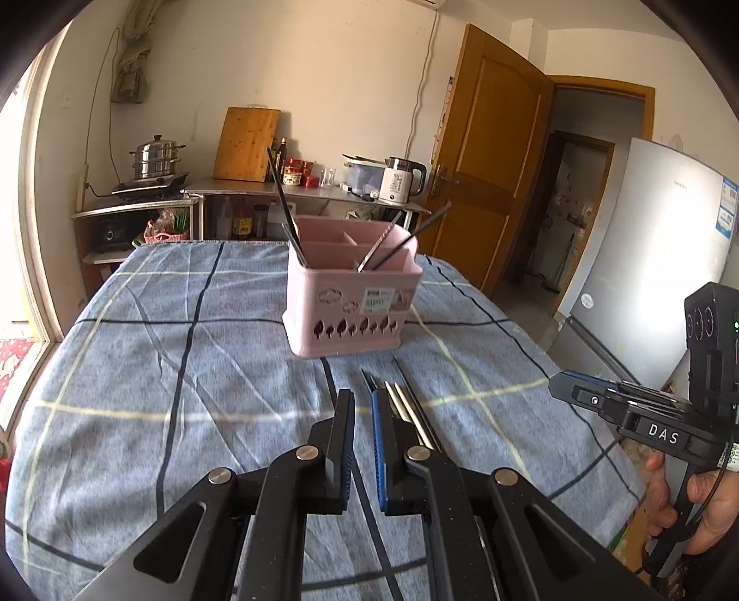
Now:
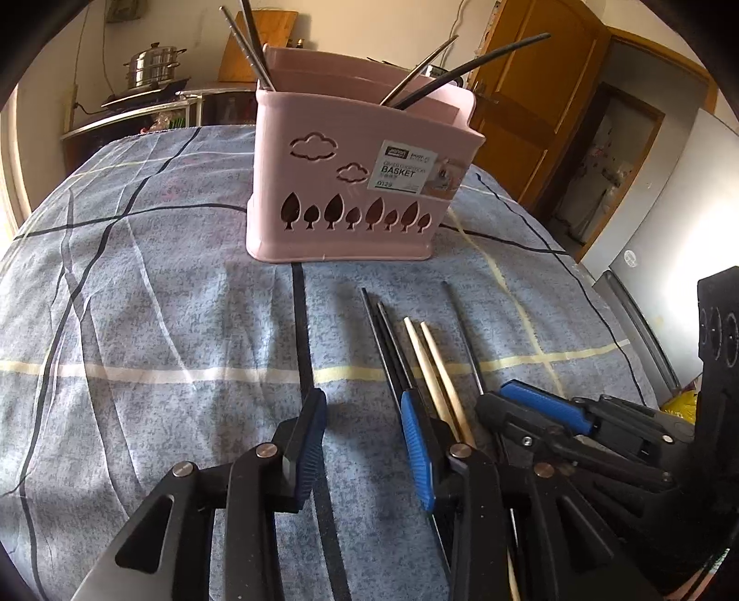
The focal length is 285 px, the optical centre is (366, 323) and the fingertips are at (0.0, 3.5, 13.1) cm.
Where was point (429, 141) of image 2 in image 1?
[390, 283]
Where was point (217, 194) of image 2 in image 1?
[260, 311]
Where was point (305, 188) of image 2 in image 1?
[326, 317]
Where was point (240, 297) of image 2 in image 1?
[298, 377]
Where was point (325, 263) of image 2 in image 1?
[338, 356]
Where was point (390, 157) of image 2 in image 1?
[370, 296]
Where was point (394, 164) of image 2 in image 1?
[372, 299]
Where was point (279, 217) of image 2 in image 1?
[313, 333]
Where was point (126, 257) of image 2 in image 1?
[214, 353]
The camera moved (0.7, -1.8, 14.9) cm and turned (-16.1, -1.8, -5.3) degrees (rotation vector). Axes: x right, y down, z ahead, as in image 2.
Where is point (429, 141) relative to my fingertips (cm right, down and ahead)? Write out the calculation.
Same point in image 1: (390, 283)
Lens distortion: too large to triangulate
Estimated depth ≈ 14.3 cm
Right of the camera ≈ 3.8 cm
Down from the camera ≈ -11.0 cm
Offset = (right, down, depth) − fingertips = (3.8, -11.0, 14.3) − (0.0, 3.5, 13.1) = (3.8, -14.5, 1.2) cm
If I closed now, would that point be between the fingertips? no
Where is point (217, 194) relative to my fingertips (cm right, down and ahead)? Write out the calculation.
Same point in image 1: (260, 311)
Lens distortion: too large to triangulate
Estimated depth ≈ 21.1 cm
Right of the camera ≈ -13.3 cm
Down from the camera ≈ -11.6 cm
Offset = (right, down, depth) − fingertips = (-13.3, -11.6, 21.1) − (0.0, 3.5, 13.1) = (-13.3, -15.1, 8.0) cm
If I closed now, would that point be between the fingertips? no
